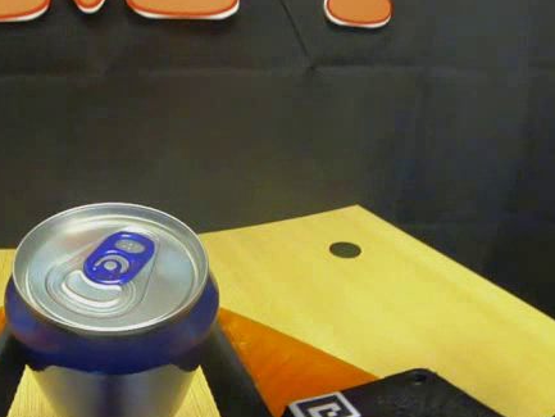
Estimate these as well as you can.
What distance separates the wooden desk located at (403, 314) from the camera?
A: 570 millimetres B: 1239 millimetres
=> A: 570 millimetres
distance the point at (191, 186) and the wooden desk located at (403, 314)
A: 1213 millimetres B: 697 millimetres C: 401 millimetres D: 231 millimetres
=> C: 401 millimetres
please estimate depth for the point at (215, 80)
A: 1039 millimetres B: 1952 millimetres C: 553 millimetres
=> C: 553 millimetres
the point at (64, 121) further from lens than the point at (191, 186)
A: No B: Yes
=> A: No
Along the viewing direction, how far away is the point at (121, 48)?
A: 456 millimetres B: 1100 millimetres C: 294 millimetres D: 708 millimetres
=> A: 456 millimetres
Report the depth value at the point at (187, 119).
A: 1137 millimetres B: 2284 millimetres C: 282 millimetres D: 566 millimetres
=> D: 566 millimetres
